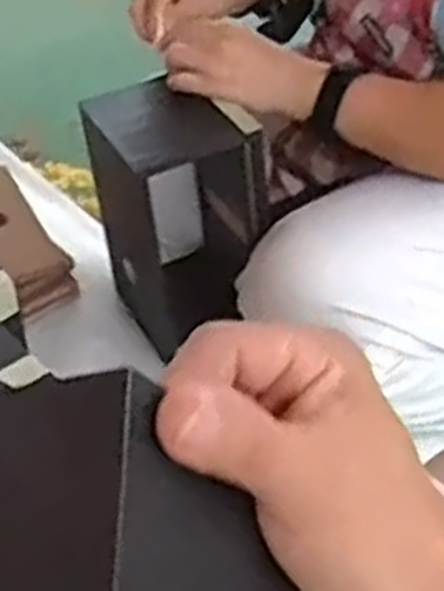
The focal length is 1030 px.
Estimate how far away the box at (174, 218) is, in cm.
94.6
